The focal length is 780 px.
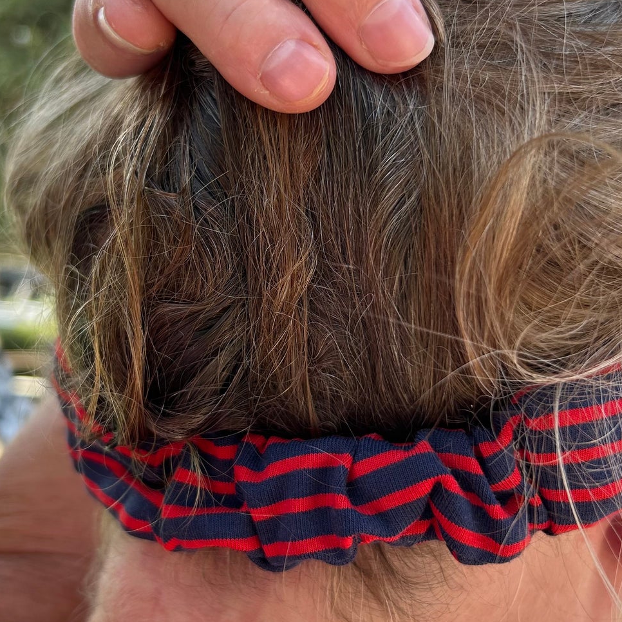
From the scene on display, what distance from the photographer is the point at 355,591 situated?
917 millimetres

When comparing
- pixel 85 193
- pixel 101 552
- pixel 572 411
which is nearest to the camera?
pixel 572 411

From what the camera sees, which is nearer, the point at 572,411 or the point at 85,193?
the point at 572,411

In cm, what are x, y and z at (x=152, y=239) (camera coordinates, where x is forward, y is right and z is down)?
(88, -18, -8)

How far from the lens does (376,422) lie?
0.88 m

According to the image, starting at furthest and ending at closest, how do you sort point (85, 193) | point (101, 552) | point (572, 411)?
point (101, 552) → point (85, 193) → point (572, 411)

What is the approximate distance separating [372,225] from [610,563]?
538 mm

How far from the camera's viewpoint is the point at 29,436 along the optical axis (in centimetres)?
174

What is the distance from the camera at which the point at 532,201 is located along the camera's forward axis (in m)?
0.81

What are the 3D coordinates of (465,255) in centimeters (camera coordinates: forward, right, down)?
(81, 16, -6)

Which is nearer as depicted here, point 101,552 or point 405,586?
point 405,586

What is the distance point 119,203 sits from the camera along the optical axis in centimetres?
90

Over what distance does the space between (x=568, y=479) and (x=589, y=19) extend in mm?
516

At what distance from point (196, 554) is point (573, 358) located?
503 millimetres

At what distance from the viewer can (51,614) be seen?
1457mm

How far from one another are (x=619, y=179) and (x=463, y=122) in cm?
17

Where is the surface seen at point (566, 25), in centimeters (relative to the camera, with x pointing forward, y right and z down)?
(87, 29, -32)

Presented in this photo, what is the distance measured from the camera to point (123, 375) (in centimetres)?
91

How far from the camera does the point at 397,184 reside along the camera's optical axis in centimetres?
83

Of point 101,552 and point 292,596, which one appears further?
point 101,552

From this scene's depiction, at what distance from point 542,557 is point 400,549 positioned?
0.59 ft

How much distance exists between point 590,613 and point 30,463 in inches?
46.8

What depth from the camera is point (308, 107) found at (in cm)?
80
